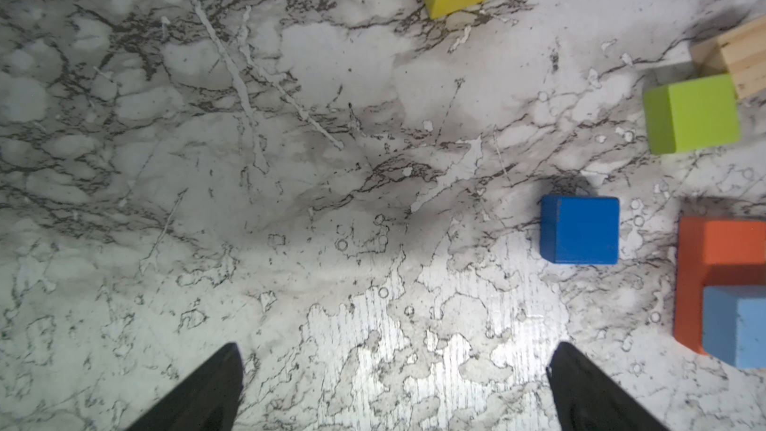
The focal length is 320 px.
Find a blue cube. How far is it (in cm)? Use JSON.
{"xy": [579, 229], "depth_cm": 14.6}
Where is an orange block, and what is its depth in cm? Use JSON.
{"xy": [711, 253], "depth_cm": 14.8}
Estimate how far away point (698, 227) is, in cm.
15.1
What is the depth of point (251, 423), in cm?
16.2
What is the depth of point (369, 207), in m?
0.160
